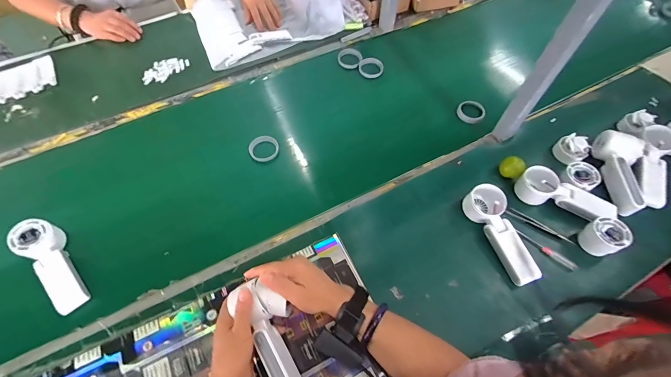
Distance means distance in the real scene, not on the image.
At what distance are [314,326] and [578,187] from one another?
50.3 cm

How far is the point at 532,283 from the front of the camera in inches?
19.89

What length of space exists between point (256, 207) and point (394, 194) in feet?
1.090

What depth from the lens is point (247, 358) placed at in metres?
0.406

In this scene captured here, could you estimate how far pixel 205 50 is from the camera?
2.574 ft

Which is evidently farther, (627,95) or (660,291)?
(660,291)

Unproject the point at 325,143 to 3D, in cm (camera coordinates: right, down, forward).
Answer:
(-3.5, -15.5, 110.6)

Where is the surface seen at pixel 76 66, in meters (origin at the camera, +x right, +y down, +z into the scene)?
(-0.628, -0.295, 0.780)

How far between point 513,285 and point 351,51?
625 millimetres

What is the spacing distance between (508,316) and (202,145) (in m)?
0.666

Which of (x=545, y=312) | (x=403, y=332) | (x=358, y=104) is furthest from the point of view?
(x=358, y=104)

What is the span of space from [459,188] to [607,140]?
288 millimetres

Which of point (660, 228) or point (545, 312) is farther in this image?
point (660, 228)

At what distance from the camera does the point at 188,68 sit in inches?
30.56

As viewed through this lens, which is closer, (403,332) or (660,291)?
(403,332)

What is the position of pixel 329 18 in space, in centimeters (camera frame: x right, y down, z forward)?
(-1.5, -43.0, 81.4)

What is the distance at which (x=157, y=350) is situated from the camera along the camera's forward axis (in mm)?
467

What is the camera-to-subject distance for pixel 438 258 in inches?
21.35

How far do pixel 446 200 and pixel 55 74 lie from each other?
93.1cm

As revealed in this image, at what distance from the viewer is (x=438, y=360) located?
418mm

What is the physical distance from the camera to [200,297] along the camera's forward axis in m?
0.504

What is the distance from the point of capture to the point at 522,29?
1254 millimetres

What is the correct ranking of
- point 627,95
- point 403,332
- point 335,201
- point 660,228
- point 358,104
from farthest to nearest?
point 335,201 > point 358,104 > point 627,95 > point 660,228 > point 403,332
